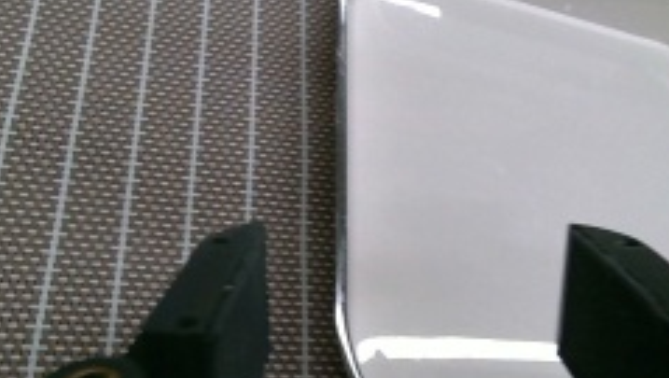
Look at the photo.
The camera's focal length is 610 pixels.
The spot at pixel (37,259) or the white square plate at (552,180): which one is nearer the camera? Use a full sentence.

Of the spot at pixel (37,259) and the white square plate at (552,180), the one in front from the camera's view is the spot at pixel (37,259).

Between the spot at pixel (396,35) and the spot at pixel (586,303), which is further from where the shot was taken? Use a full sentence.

From the camera's viewpoint, the farther of the spot at pixel (586,303) and the spot at pixel (396,35) is the spot at pixel (396,35).

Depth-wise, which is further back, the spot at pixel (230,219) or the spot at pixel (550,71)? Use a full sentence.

Measured from the camera, the farther of the spot at pixel (230,219) and the spot at pixel (550,71) is the spot at pixel (550,71).

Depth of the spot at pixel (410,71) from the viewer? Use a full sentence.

The z-distance from the camera to the spot at pixel (410,71) is 16.9 cm.

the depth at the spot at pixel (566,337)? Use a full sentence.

The spot at pixel (566,337) appears at a camera distance of 9.4 cm.

